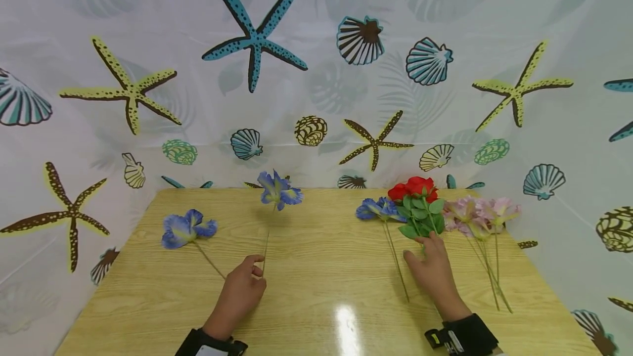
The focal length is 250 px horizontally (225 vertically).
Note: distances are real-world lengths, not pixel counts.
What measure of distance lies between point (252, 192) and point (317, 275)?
1.120ft

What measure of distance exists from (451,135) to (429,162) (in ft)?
0.347

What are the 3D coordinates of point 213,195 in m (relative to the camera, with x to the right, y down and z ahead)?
(-0.300, 0.060, 0.730)

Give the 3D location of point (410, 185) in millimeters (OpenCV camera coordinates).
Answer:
(264, 23, 685)

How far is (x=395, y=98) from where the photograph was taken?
56.3cm

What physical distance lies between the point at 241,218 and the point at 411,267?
43.7cm

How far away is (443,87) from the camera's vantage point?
1.801ft

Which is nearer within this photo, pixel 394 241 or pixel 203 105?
pixel 203 105

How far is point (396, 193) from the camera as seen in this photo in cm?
71.7

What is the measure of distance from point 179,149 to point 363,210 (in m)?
0.524

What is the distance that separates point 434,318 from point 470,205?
0.318 m

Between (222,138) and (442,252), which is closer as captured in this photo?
(442,252)

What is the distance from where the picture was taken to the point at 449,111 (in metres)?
0.593

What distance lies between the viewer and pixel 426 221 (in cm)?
65.0

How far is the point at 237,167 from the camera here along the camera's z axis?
714 millimetres

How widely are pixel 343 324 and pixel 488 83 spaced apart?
63.7cm

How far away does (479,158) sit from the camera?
0.705 meters

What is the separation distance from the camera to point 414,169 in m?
0.730

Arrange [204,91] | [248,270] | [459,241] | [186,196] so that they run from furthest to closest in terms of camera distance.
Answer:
[186,196]
[459,241]
[204,91]
[248,270]

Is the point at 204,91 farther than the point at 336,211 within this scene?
No

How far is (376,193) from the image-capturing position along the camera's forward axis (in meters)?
0.784

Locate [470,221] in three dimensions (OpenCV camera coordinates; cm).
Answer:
(40.8, 12.8, 65.3)

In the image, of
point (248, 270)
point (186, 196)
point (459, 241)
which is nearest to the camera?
point (248, 270)
